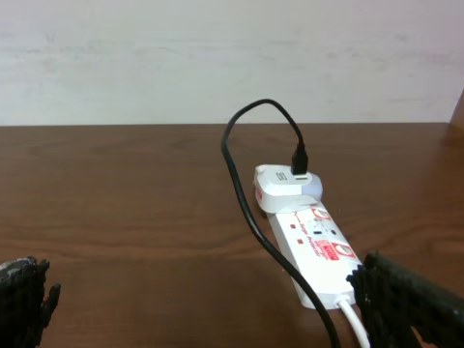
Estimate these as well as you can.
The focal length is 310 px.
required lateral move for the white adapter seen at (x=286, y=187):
Right
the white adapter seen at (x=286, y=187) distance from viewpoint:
0.331 meters
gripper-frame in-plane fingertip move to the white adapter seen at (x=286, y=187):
Right by 0.096 meters, down by 0.080 meters
